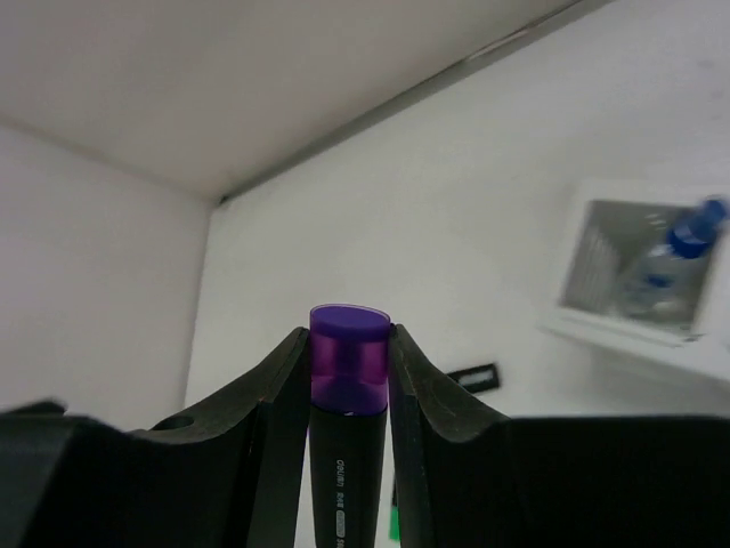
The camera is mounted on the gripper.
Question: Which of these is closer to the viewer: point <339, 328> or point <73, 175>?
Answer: point <339, 328>

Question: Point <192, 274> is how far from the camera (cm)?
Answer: 90.6 cm

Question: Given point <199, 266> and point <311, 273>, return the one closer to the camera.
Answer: point <311, 273>

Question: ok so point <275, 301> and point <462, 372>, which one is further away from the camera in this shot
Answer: point <275, 301>

